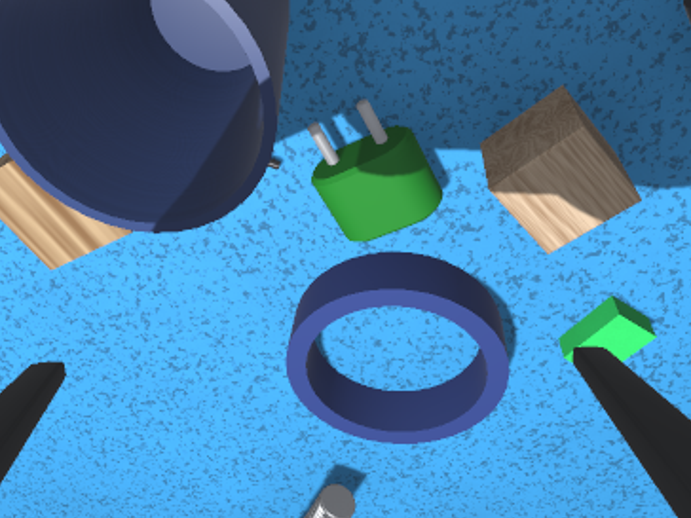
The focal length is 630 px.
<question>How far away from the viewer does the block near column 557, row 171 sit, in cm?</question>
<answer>19.3 cm.</answer>
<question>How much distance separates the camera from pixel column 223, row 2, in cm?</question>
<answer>12.2 cm.</answer>
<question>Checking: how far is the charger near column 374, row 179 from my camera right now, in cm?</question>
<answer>21.0 cm.</answer>
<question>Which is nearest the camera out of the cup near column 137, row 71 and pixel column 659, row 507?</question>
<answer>The cup near column 137, row 71.</answer>
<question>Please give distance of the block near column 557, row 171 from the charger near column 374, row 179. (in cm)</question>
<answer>5.8 cm.</answer>
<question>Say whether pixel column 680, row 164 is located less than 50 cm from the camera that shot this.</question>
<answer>Yep.</answer>
